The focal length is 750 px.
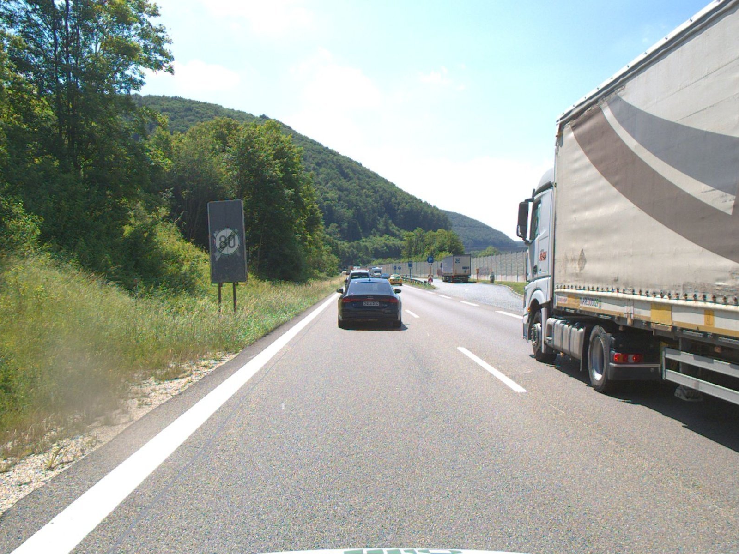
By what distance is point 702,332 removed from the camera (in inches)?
288

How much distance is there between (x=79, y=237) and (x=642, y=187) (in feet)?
62.6

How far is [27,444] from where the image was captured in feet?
22.6

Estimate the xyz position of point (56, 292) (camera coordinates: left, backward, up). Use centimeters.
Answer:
(698, -1658, -34)

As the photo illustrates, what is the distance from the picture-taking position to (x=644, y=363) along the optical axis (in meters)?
9.29

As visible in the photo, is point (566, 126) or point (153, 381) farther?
point (566, 126)

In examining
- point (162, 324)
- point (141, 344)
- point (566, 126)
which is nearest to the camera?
point (566, 126)

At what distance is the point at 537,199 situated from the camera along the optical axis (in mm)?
14337

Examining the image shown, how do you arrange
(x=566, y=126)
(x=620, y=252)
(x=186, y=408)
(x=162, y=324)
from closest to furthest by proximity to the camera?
(x=186, y=408) < (x=620, y=252) < (x=566, y=126) < (x=162, y=324)

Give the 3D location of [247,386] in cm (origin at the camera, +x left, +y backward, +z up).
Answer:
(166, -1013, -141)

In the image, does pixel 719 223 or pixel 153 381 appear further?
pixel 153 381

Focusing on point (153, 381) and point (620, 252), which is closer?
point (620, 252)

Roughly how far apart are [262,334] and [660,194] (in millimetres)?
11571

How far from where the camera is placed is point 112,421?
7863mm

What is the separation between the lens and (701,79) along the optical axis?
7.39 metres

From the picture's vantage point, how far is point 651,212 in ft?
28.0

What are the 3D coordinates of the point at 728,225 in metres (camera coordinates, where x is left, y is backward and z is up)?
(-3.26, -6.80, 0.44)

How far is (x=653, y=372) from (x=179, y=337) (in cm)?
1058

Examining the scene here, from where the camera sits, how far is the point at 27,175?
23.2 metres

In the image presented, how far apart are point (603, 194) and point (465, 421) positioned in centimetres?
405

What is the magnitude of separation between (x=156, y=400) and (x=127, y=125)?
2677 centimetres

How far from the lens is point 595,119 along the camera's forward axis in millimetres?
10518

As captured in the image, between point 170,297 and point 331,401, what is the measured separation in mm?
18473
